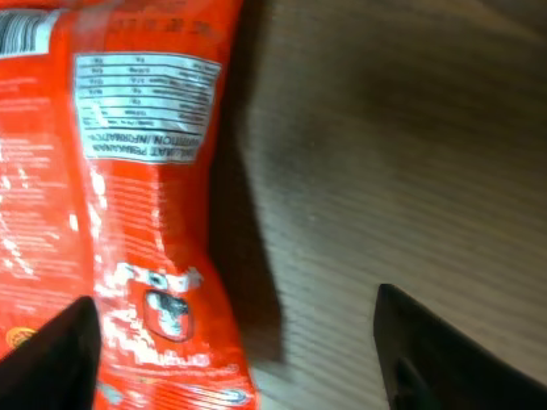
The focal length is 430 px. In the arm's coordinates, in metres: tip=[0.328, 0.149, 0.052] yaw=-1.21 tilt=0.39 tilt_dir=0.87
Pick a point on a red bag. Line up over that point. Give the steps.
Red bag: at (94, 68)
Where the gripper would land: (261, 251)
Gap right in the picture ≈ -0.043 m
Gap up in the picture ≈ 0.061 m
Picture right, in the arm's axes = (cos(yaw), sin(yaw)) = (cos(-1.21), sin(-1.21)) = (0.353, -0.936)
Picture up, in the arm's axes = (-sin(yaw), cos(yaw)) = (0.936, 0.353)
Move = gap right × picture right + gap up × picture up = -0.043 × (0.353, -0.936) + 0.061 × (0.936, 0.353) = (0.042, 0.062) m
New position = tip + move = (0.328, 0.149) + (0.042, 0.062) = (0.370, 0.211) m
Length of the move = √(0.042² + 0.062²) = 0.075 m
Lined up already (within 0.02 m)? 0.075 ≥ 0.02, so no
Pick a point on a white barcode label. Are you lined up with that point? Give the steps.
White barcode label: at (7, 34)
Where the gripper would land: (261, 251)
Gap right in the picture ≈ -0.077 m
Gap up in the picture ≈ 0.074 m
Picture right, in the arm's axes = (cos(yaw), sin(yaw)) = (cos(-1.21), sin(-1.21)) = (0.353, -0.936)
Picture up, in the arm's axes = (-sin(yaw), cos(yaw)) = (0.936, 0.353)
Move = gap right × picture right + gap up × picture up = -0.077 × (0.353, -0.936) + 0.074 × (0.936, 0.353) = (0.042, 0.098) m
New position = tip + move = (0.328, 0.149) + (0.042, 0.098) = (0.370, 0.247) m
Length of the move = √(0.042² + 0.098²) = 0.107 m
Lined up (within 0.02 m)? 0.107 ≥ 0.02, so no
